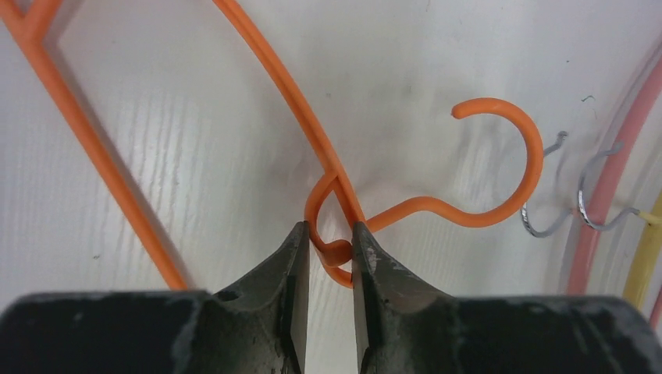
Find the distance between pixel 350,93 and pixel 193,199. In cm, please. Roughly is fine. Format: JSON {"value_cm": 9}
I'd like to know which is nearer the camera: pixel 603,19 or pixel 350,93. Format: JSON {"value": "pixel 350,93"}
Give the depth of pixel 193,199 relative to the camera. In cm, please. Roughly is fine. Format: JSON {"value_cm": 15}
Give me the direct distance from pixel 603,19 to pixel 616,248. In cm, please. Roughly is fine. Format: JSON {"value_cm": 15}
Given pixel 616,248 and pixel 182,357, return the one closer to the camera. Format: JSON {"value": "pixel 182,357"}
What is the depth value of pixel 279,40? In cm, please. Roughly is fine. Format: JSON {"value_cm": 15}
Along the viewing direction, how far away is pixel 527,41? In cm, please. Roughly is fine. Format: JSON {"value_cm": 19}
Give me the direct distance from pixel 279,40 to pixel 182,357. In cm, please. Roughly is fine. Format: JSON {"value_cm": 15}
